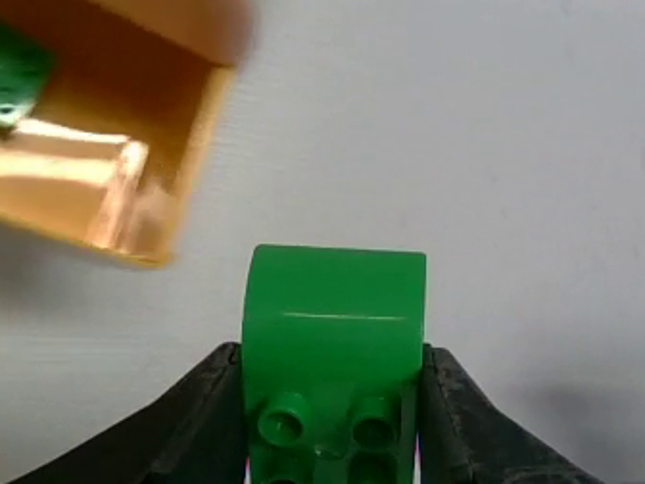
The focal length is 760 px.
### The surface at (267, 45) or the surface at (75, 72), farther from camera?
The surface at (267, 45) is farther.

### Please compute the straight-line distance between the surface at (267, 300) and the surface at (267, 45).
Around 32.6 cm, point to point.

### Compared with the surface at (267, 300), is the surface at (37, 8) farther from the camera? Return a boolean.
true

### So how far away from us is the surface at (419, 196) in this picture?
It's roughly 47.8 cm from the lens.

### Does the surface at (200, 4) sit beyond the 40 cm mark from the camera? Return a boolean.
false

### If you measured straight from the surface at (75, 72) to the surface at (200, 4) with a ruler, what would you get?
The distance is about 10.3 cm.

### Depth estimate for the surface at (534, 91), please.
Roughly 51.9 cm.

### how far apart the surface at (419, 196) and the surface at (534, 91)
Roughly 12.1 cm.

